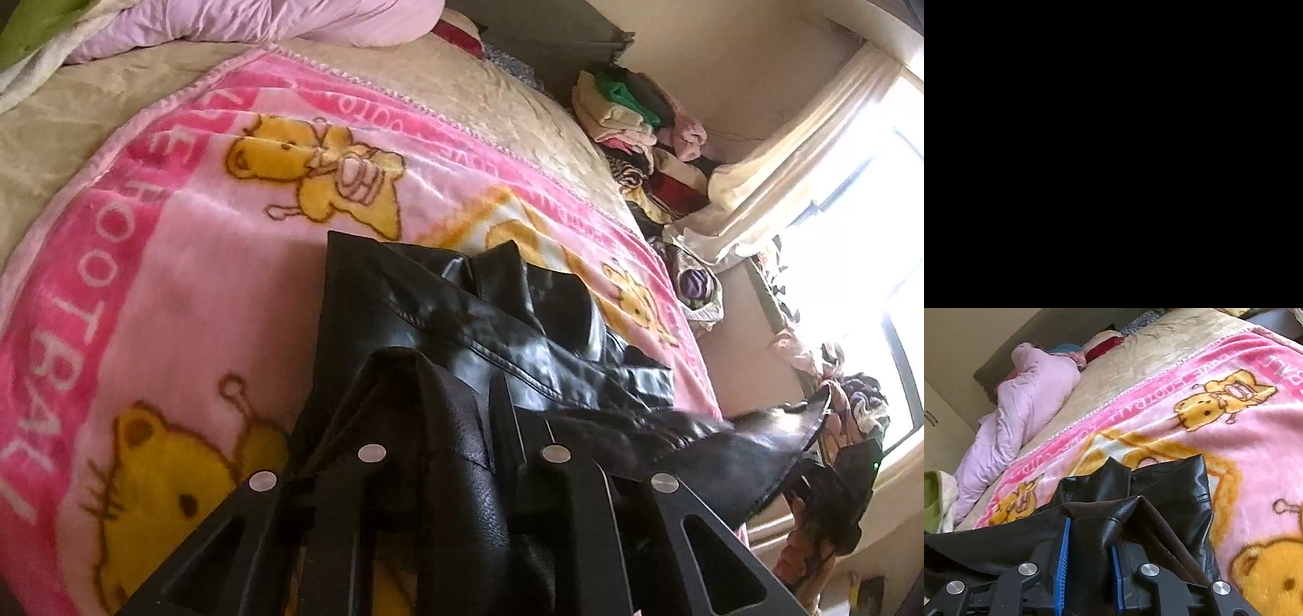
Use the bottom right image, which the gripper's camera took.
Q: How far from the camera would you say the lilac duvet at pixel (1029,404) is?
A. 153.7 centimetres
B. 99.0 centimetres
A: B
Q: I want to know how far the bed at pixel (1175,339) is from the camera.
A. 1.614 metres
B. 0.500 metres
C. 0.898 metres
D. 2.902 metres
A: C
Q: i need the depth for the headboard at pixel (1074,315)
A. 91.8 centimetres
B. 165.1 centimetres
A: B
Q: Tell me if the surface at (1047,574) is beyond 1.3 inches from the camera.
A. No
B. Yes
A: B
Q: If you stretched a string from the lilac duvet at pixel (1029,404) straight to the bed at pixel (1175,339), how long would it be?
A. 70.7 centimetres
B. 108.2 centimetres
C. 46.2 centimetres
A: A
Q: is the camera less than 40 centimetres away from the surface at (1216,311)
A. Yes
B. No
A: B
